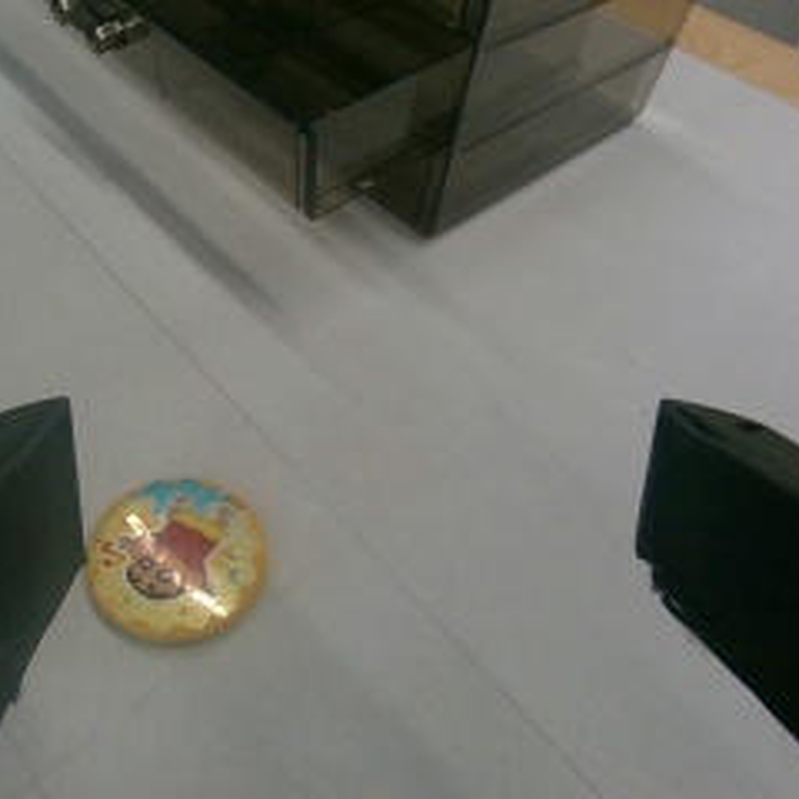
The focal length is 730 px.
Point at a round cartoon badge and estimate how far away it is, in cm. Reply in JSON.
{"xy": [174, 570], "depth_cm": 17.5}
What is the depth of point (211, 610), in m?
0.170
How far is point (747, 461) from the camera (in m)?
0.078
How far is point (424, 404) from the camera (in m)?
0.216
